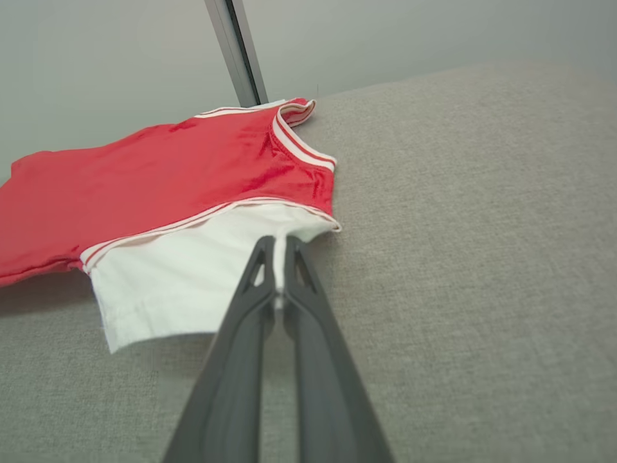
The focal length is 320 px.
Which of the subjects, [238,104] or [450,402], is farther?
[238,104]

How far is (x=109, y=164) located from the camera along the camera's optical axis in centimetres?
32.7

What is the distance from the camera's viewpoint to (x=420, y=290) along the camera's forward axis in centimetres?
18.2

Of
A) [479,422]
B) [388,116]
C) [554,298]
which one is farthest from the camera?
[388,116]

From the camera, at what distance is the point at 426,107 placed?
1.053ft

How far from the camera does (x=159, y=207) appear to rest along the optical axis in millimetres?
243

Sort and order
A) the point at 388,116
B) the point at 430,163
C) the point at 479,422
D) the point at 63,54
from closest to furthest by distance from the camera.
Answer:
1. the point at 479,422
2. the point at 430,163
3. the point at 388,116
4. the point at 63,54

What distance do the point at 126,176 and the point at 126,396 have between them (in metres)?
0.21

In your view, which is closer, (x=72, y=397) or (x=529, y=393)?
(x=529, y=393)

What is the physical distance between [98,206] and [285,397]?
0.23 meters

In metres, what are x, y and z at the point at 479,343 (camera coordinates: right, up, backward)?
(0.084, -0.055, -0.160)

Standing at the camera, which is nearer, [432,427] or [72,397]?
[432,427]

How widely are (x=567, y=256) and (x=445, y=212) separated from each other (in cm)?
6.9

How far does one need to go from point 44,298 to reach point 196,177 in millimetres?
150

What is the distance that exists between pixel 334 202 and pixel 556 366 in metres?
0.15

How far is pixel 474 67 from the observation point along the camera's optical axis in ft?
1.25

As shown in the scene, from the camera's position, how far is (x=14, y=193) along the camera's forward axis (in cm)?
32.3

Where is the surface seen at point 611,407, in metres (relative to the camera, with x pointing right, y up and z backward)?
(0.126, -0.073, -0.133)

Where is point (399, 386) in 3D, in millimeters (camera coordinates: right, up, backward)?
(43, -74, -153)

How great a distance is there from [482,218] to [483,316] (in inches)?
2.73

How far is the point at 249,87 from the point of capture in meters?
0.66

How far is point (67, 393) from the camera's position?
0.17m

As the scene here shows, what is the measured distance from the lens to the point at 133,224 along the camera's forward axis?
0.23m
